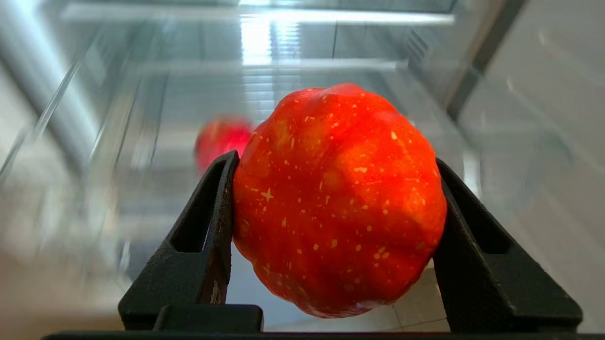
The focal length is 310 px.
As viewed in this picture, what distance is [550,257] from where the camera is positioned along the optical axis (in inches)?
12.02

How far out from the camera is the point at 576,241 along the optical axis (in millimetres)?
282

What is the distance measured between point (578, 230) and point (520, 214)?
0.054 metres

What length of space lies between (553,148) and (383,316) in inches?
38.09

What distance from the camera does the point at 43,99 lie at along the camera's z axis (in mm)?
347

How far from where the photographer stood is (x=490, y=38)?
0.340 meters

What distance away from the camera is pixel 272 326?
0.978 meters

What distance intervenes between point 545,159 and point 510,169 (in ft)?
0.130

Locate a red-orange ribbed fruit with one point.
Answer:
[338, 198]

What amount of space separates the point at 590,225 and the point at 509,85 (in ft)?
0.515

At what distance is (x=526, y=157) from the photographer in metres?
0.317

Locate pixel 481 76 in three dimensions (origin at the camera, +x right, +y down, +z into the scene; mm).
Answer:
(211, -111, 357)

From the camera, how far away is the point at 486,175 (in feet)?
1.195

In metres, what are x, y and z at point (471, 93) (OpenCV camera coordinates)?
(0.208, -0.095, 0.375)

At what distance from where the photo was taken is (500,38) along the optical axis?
0.330m
